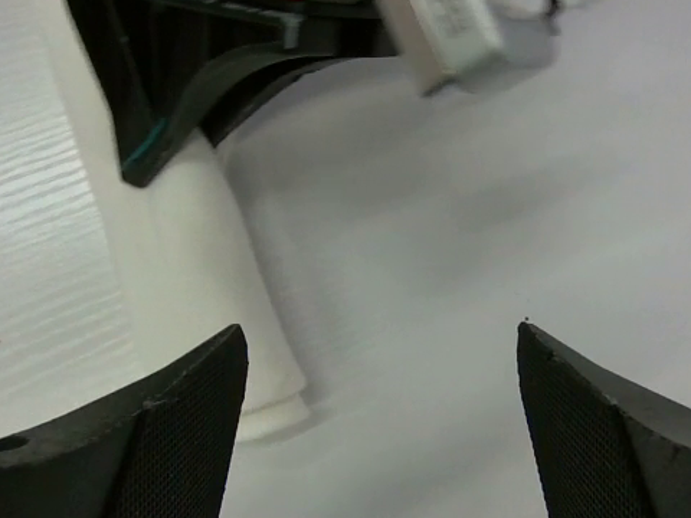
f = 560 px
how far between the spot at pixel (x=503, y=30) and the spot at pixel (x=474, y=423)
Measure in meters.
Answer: They're about 0.20 m apart.
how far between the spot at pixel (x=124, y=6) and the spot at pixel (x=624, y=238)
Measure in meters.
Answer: They're about 0.26 m apart.
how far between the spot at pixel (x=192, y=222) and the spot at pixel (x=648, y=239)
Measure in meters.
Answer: They're about 0.24 m apart.
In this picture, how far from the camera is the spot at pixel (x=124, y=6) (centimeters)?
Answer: Somewhere near 19 cm.
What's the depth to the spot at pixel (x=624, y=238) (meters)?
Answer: It's roughly 0.29 m from the lens.
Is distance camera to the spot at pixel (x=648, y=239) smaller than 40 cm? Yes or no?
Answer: yes
